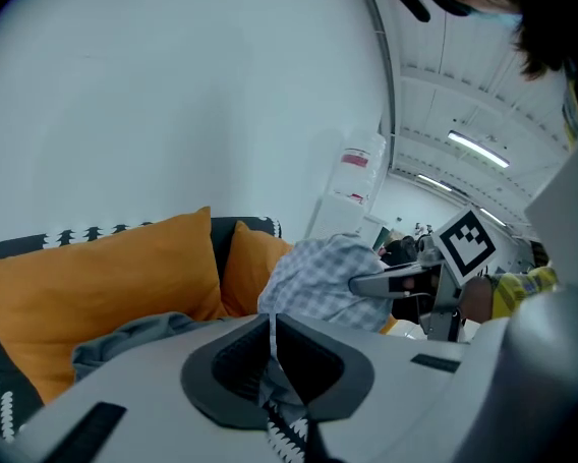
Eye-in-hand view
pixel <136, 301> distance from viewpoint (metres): 0.153
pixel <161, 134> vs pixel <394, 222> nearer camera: pixel <161, 134>
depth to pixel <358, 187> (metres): 0.956
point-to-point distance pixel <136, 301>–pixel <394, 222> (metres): 6.177
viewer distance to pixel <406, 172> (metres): 4.612
